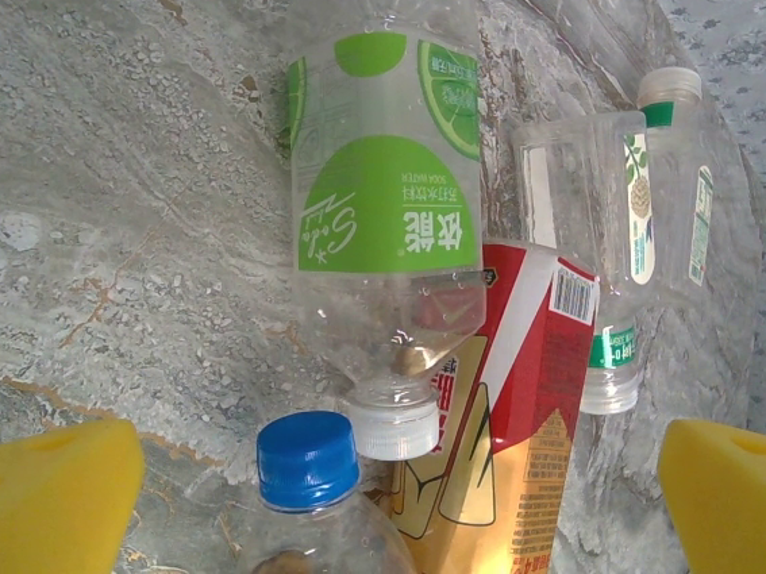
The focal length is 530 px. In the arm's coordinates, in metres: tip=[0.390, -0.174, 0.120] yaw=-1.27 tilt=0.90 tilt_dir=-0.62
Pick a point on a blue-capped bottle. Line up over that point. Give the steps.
Blue-capped bottle: pixel (296, 466)
Where the gripper would land: (169, 372)
Offset right in the image ≈ 0.018 m
Offset up in the image ≈ -0.022 m
Image right, in the arm's axes = (cos(yaw), sin(yaw)) = (cos(-1.27), sin(-1.27)) = (0.296, -0.955)
Image up, in the arm's axes = (-sin(yaw), cos(yaw)) = (0.955, 0.296)
Move = offset right × image right + offset up × image up = 0.018 × (0.296, -0.955) + (-0.022) × (0.955, 0.296) = (-0.016, -0.024) m
Goal = tip + move = (0.390, -0.174) + (-0.016, -0.024) = (0.374, -0.198) m
Length of the move = √((-0.016)² + (-0.024)²) = 0.029 m
Already lined up (within 0.02 m)? 0.029 ≥ 0.02, so no
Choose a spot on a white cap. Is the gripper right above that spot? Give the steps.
White cap: pixel (392, 432)
Where the gripper would land: (169, 372)
Offset right in the image ≈ 0.059 m
Offset up in the image ≈ -0.022 m
Image right, in the arm's axes = (cos(yaw), sin(yaw)) = (cos(-1.27), sin(-1.27)) = (0.296, -0.955)
Image up, in the arm's axes = (-sin(yaw), cos(yaw)) = (0.955, 0.296)
Move = offset right × image right + offset up × image up = 0.059 × (0.296, -0.955) + (-0.022) × (0.955, 0.296) = (-0.004, -0.063) m
Goal = tip + move = (0.390, -0.174) + (-0.004, -0.063) = (0.386, -0.237) m
Length of the move = √((-0.004)² + (-0.063)²) = 0.063 m
Lined up (within 0.02 m)? 0.063 ≥ 0.02, so no
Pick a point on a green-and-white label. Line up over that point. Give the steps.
Green-and-white label: pixel (704, 176)
Where the gripper would land: (169, 372)
Offset right in the image ≈ 0.314 m
Offset up in the image ≈ 0.093 m
Image right, in the arm's axes = (cos(yaw), sin(yaw)) = (cos(-1.27), sin(-1.27)) = (0.296, -0.955)
Image up, in the arm's axes = (-sin(yaw), cos(yaw)) = (0.955, 0.296)
Move = offset right × image right + offset up × image up = 0.314 × (0.296, -0.955) + 0.093 × (0.955, 0.296) = (0.182, -0.272) m
Goal = tip + move = (0.390, -0.174) + (0.182, -0.272) = (0.572, -0.446) m
Length of the move = √(0.182² + (-0.272)²) = 0.327 m
Already lined up (within 0.02 m)? 0.327 ≥ 0.02, so no
